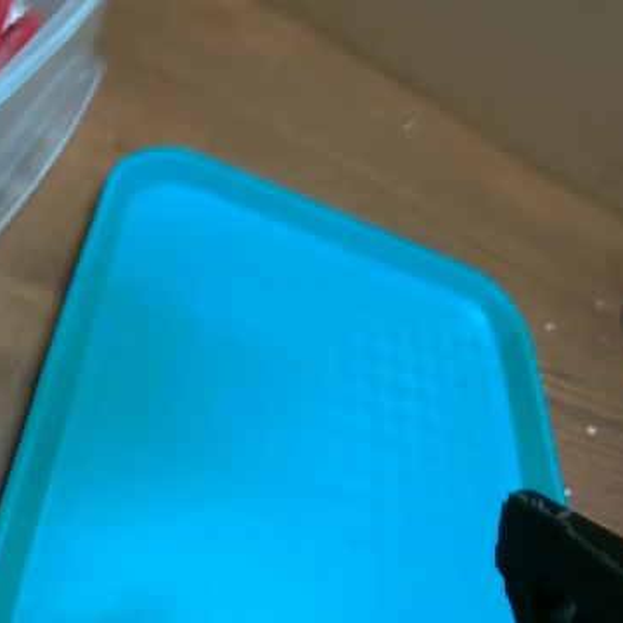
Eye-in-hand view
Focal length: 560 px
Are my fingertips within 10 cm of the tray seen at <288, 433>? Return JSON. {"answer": false}
